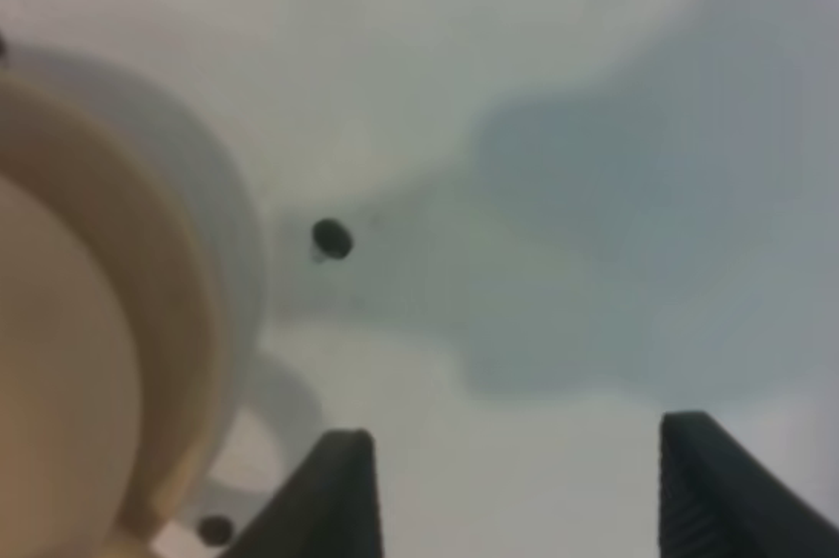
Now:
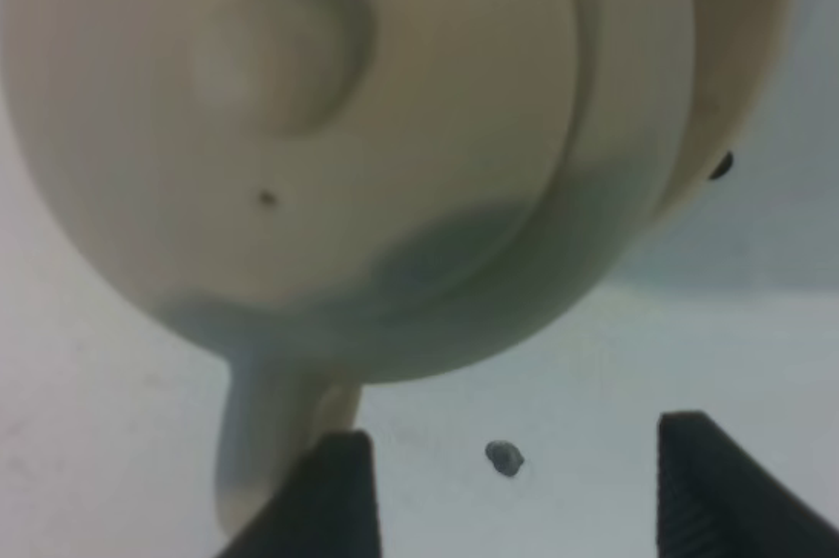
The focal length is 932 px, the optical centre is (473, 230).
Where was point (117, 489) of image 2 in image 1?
out of view
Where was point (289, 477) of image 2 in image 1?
on the gripper
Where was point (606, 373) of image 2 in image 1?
out of view
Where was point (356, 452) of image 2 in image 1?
on the gripper
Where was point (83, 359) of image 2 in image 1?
out of view
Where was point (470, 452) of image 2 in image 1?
out of view
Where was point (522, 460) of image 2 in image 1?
out of view
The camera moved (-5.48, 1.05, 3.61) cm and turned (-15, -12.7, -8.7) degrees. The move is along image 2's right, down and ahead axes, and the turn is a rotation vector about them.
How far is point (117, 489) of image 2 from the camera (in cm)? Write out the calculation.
In image 1: out of view, so can't triangulate
Depth ≈ 19.7 cm
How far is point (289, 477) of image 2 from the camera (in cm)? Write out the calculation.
In image 1: it moves with the camera, so can't triangulate
Depth ≈ 10.2 cm
